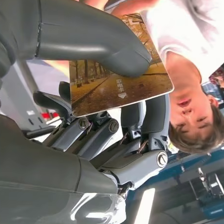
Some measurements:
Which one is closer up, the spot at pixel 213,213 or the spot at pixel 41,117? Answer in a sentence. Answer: The spot at pixel 41,117 is nearer.
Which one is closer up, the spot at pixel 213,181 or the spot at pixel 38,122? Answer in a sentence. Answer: The spot at pixel 38,122 is nearer.
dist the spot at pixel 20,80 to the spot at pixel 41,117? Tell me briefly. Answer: Close to 0.29 meters.
